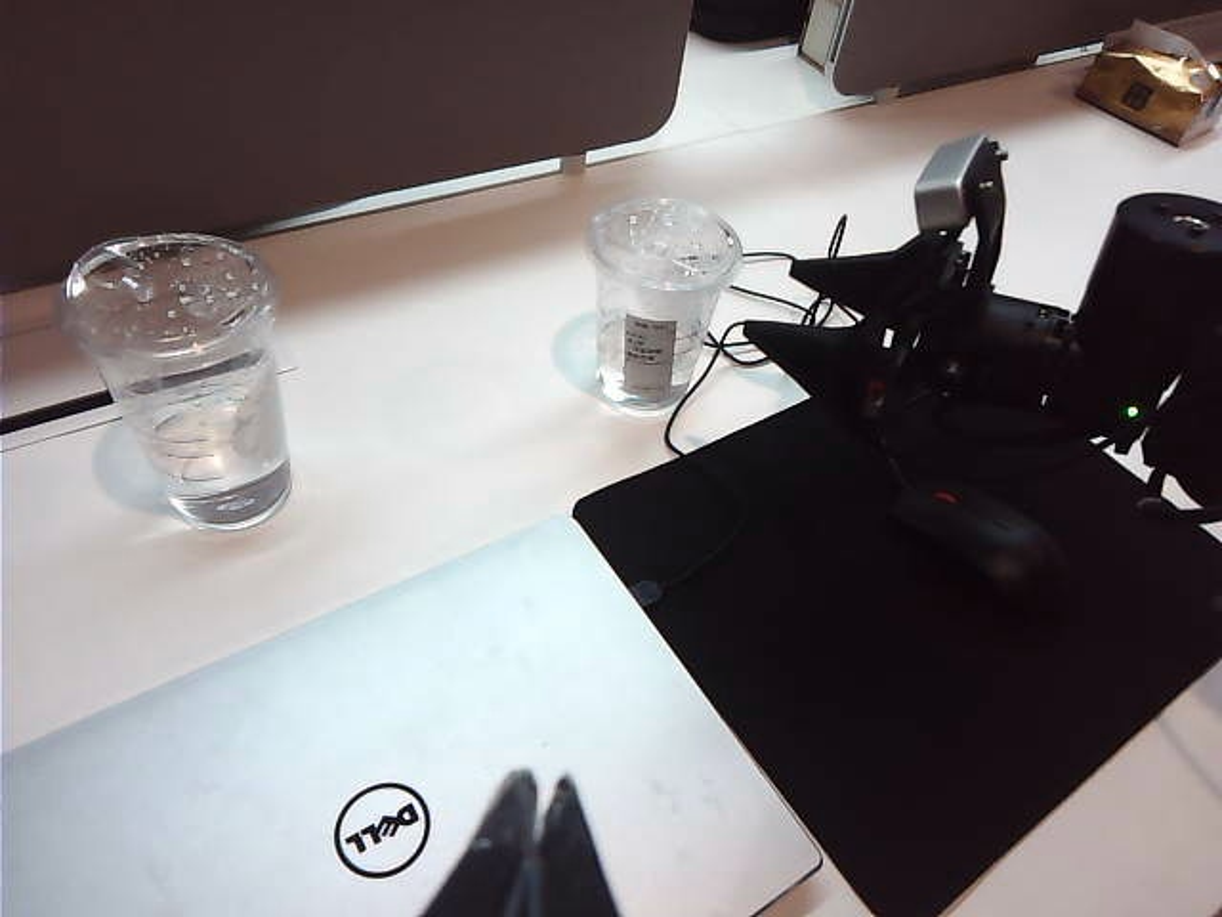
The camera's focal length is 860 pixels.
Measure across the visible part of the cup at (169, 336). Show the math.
Actual size ~ 15.6 cm
Edges: (162, 236), (184, 518)
Size in pixels = sqrt((184 - 162)**2 + (518 - 236)**2) = 283 px
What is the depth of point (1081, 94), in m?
1.03
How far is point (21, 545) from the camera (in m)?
0.48
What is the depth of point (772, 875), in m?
0.39
